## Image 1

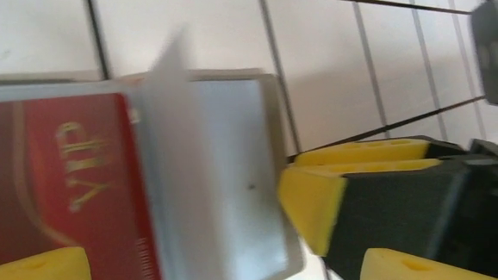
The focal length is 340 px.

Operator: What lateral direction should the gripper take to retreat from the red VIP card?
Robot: right
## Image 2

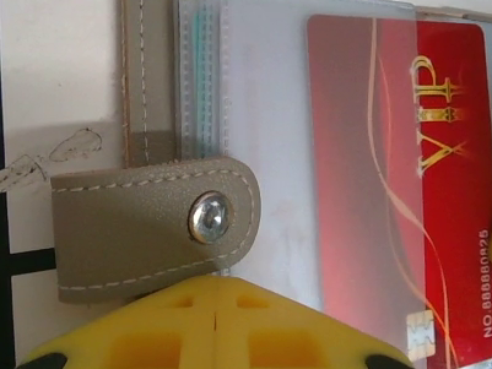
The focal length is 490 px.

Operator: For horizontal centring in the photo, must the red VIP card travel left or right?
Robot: left
